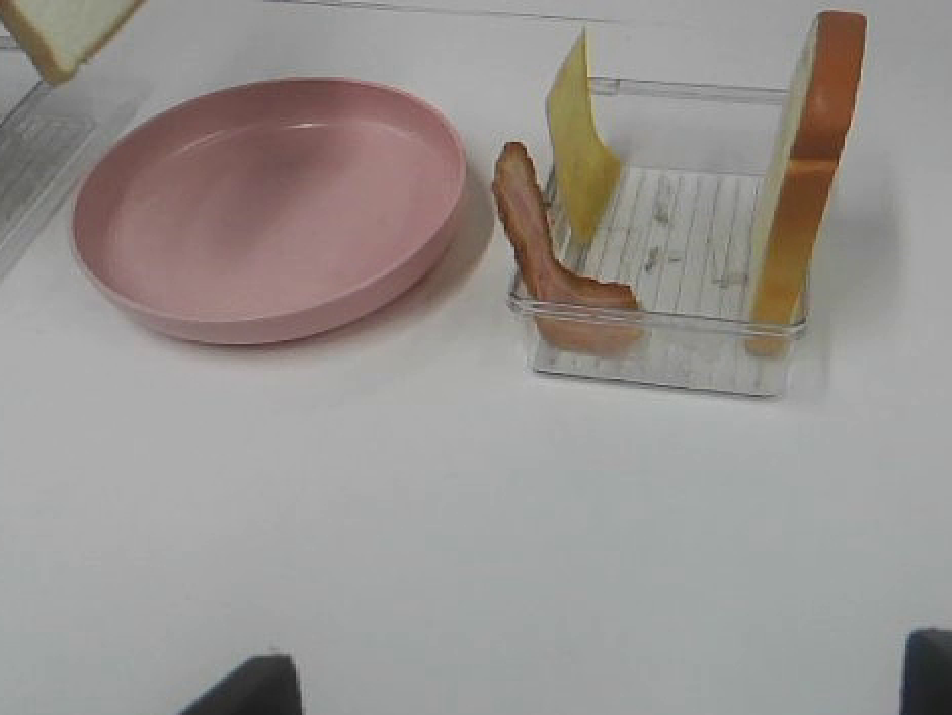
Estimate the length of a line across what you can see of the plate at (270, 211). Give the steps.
Actual size ≈ 19.9 cm
Edges: (75, 211), (458, 211)
Size in pixels = 458 - 75 = 383 px
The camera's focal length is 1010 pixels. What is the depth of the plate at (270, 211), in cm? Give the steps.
Distance = focal length · actual size / size in pixels = 1010 · 19.9 / 383 = 52.5 cm
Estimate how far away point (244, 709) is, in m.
0.101
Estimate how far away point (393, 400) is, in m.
0.475
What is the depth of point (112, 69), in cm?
66.9
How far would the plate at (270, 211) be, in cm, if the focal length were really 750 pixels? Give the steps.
Distance = focal length · actual size / size in pixels = 750 · 19.9 / 383 = 39.0 cm
